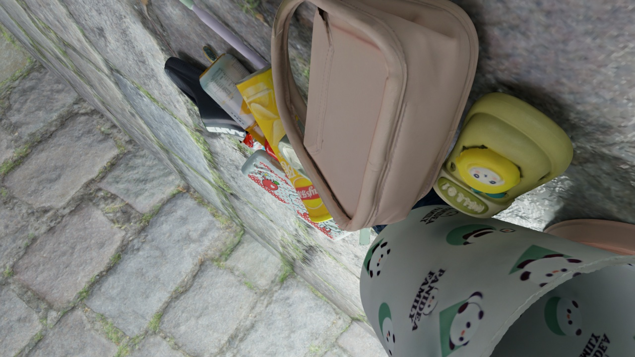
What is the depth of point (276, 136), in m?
0.568
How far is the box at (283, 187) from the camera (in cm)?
69.1
